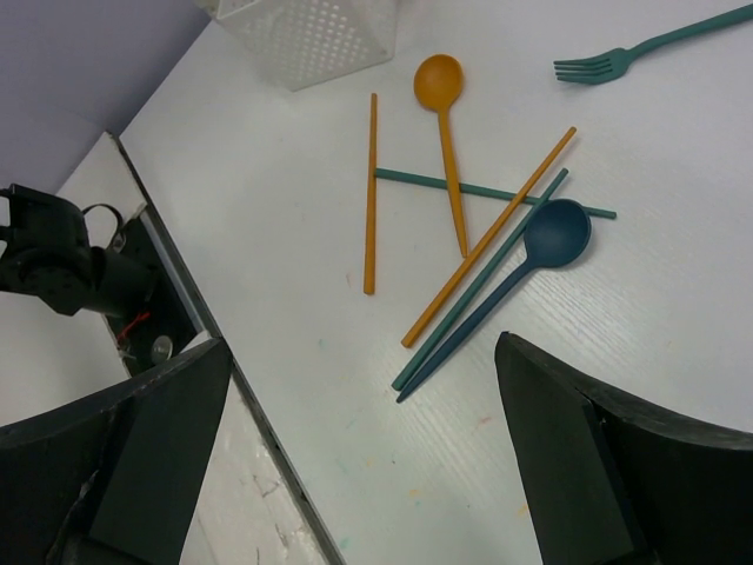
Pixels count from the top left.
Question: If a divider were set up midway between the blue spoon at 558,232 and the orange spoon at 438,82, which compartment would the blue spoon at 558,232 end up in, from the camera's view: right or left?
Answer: right

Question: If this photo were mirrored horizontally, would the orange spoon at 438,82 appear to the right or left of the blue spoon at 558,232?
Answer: right

